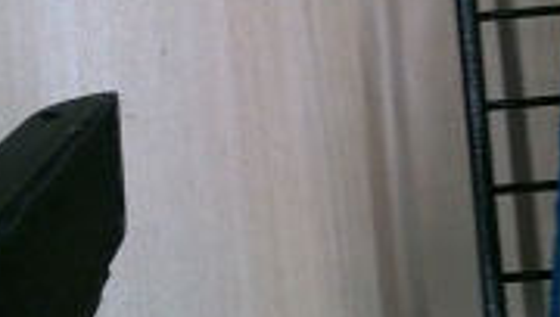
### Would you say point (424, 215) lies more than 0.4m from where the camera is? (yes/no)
No.

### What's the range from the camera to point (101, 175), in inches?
About 3.1in.

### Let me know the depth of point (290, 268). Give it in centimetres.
Maybe 17.6cm.

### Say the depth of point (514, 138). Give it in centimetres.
Maybe 16.8cm.

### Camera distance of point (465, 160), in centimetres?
I'd estimate 17.0cm.

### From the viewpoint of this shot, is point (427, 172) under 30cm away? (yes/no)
Yes.

